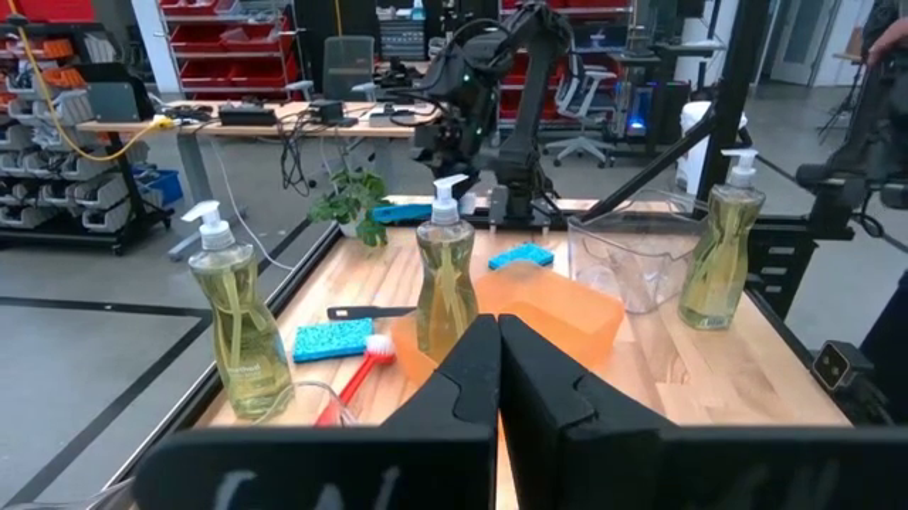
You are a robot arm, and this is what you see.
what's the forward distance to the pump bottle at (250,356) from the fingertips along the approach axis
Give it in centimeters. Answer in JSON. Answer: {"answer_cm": 32.3}
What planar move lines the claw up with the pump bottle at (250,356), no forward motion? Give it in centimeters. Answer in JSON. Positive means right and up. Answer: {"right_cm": -23.1, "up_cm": -20.7}
